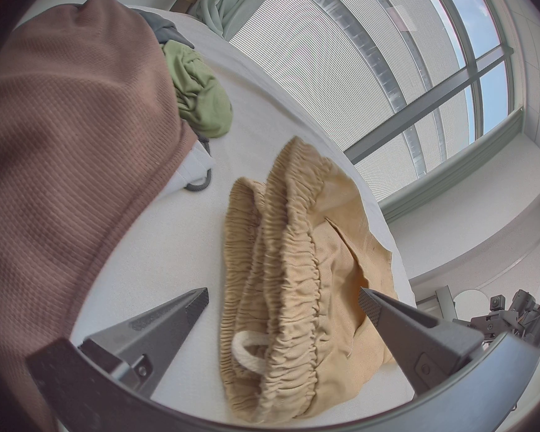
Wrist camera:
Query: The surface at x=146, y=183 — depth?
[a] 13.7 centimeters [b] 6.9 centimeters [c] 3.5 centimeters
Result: b
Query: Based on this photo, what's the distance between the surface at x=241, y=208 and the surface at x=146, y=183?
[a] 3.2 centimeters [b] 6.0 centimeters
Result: b
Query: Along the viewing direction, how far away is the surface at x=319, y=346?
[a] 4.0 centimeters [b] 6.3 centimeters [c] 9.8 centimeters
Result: b
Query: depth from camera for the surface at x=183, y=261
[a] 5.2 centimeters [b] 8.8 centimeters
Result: b
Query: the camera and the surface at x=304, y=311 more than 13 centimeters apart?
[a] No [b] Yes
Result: a
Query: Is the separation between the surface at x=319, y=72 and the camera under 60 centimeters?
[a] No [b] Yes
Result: a
